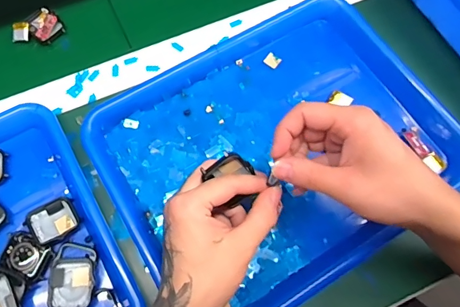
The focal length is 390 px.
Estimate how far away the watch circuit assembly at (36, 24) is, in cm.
46.9
